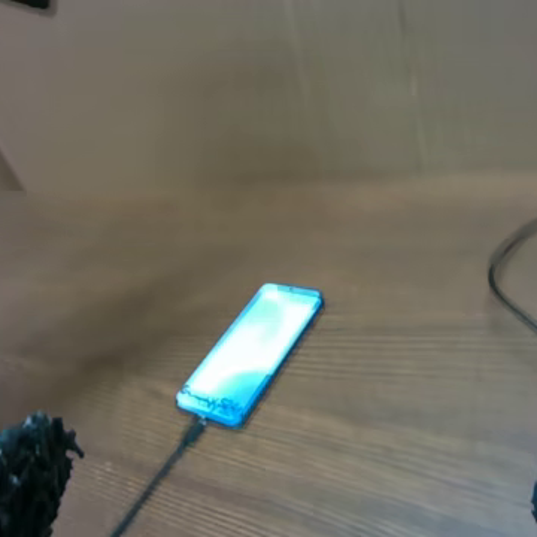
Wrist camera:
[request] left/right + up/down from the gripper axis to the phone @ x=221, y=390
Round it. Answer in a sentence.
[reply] In the tool frame, pointing the fingers straight at the phone @ x=221, y=390 calls for a shift of 8 cm left and 20 cm down.
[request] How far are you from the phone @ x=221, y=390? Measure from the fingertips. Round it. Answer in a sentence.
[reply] From the fingertips, the distance to the phone comes to 34 cm.
